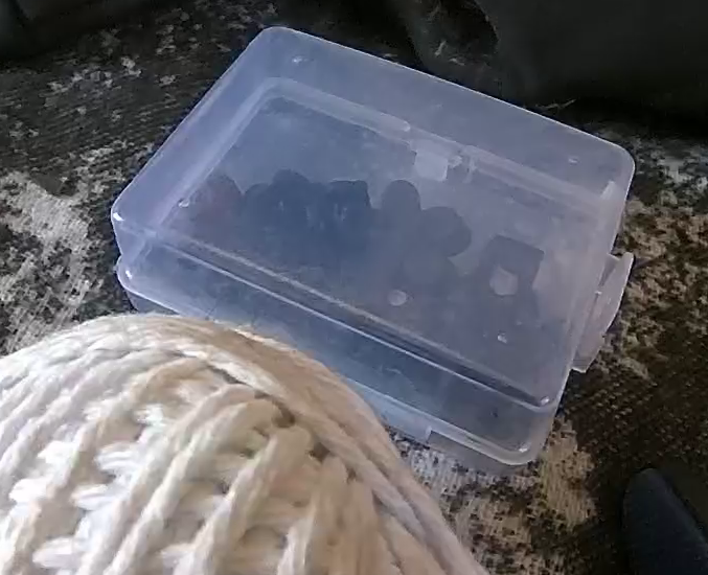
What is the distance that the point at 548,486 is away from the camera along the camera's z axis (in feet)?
0.309

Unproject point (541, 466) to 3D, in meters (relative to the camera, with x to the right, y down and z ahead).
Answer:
(0.028, 0.026, 0.096)

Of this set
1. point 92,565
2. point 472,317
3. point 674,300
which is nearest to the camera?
point 92,565

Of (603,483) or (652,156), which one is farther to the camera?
(652,156)

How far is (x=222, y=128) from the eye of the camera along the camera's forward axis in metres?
0.098

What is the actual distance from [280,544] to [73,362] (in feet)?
0.087

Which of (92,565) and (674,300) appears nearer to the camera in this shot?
(92,565)

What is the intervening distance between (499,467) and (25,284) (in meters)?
0.079

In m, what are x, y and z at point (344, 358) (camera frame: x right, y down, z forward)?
(-0.001, 0.009, 0.088)

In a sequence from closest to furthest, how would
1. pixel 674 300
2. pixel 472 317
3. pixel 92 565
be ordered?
pixel 92 565, pixel 472 317, pixel 674 300

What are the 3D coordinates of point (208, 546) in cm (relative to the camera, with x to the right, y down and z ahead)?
(-1.1, 2.0, 4.9)

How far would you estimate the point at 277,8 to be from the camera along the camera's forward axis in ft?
0.469

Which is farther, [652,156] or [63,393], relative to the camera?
[652,156]

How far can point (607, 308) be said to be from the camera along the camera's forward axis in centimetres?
10.7

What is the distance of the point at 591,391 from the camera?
103 millimetres

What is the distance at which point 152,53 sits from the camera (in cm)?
13.4

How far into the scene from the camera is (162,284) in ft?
0.303

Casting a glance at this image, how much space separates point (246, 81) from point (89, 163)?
3.6cm

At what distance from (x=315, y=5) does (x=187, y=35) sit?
0.096ft

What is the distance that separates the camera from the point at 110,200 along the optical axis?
0.113m

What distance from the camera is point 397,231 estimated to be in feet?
0.299
